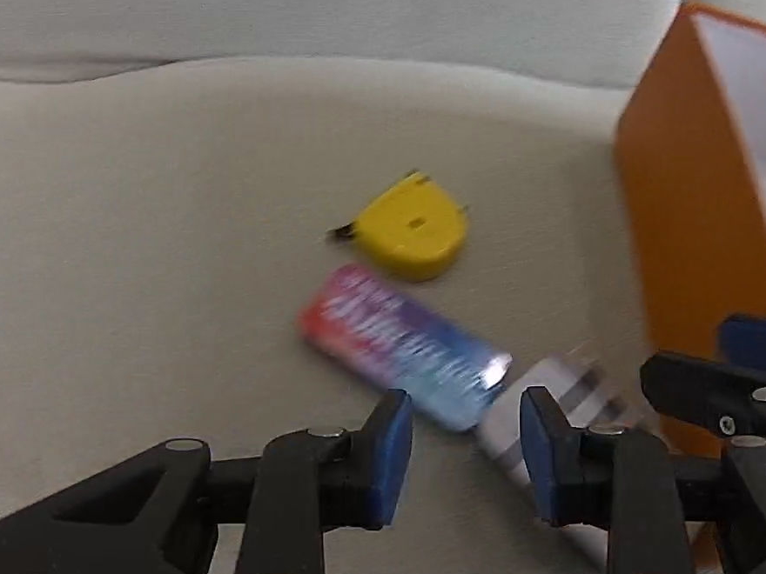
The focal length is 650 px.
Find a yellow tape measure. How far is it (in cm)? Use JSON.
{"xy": [413, 225], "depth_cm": 31.4}
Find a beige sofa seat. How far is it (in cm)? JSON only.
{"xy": [116, 225], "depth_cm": 29.5}
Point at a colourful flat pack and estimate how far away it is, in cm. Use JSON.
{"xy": [396, 334], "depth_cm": 28.1}
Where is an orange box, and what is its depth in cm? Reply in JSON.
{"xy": [709, 225], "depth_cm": 29.4}
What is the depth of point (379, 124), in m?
0.38
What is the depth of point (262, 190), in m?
0.33
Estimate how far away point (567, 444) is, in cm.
10.6
